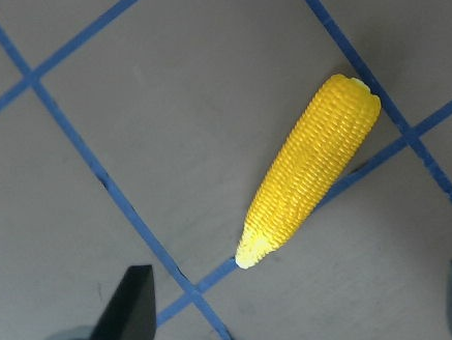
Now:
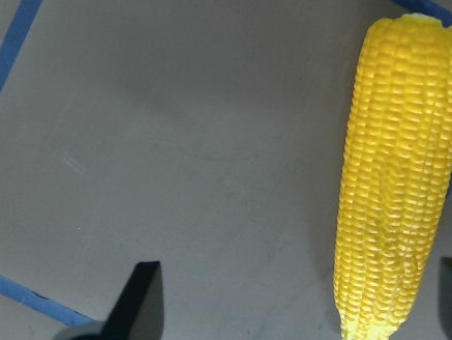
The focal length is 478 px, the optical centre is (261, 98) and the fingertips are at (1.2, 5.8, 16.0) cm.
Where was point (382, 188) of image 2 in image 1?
[297, 161]
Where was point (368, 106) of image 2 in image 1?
[310, 115]
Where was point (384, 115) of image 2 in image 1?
[315, 123]
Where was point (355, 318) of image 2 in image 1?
[251, 230]
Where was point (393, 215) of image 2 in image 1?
[296, 178]
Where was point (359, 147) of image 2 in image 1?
[296, 135]
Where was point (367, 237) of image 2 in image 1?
[278, 185]
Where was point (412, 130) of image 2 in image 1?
[326, 137]
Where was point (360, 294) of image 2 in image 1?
[260, 217]
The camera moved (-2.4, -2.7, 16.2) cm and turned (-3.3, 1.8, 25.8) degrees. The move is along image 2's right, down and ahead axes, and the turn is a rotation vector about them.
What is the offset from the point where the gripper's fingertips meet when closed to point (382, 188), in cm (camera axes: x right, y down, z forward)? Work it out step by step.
In image 1: (297, 161)
Lens distortion: small
With the camera's turn undone = (297, 161) rotated by (3.3, -1.8, -25.8) degrees = (300, 116)
Disparity in x = 300 - 382 = -82 px
Pixels from centre = 300 - 261 = 39 px
Depth = (focal length · move right - pixels from centre · move ahead) / disparity = (478 · (-2.4) - 39 · 16.2) / (-82) = (-1147.2 - 631.8) / (-82) = -1779 / (-82) = 21.7 cm
Right of the camera = (x - centre x) · depth / focal length = (382 - 261) · 21.7 / 478 = 5.5 cm
Down from the camera = (y - centre y) · depth / focal length = (188 - 98) · 21.7 / 478 = 4.1 cm
From the fingertips = (right, down, depth) - fingertips = (5.5, 4.1, 21.7) - (1.2, 5.8, 16.0) = (4.3, -1.7, 5.7) cm
Between the fingers? no
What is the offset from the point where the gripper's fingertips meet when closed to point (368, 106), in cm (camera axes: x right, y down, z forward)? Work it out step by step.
In image 1: (310, 115)
Lens distortion: small
With the camera's turn undone = (310, 115) rotated by (3.3, -1.8, -25.8) degrees = (292, 69)
Disparity in x = 292 - 368 = -76 px
Pixels from centre = 292 - 261 = 31 px
Depth = (focal length · move right - pixels from centre · move ahead) / disparity = (478 · (-2.4) - 31 · 16.2) / (-76) = (-1147.2 - 502.2) / (-76) = -1649.4 / (-76) = 21.7 cm
Right of the camera = (x - centre x) · depth / focal length = (368 - 261) · 21.7 / 478 = 4.9 cm
Down from the camera = (y - centre y) · depth / focal length = (106 - 98) · 21.7 / 478 = 0.4 cm
From the fingertips = (right, down, depth) - fingertips = (4.9, 0.4, 21.7) - (1.2, 5.8, 16.0) = (3.7, -5.4, 5.7) cm
Between the fingers? no
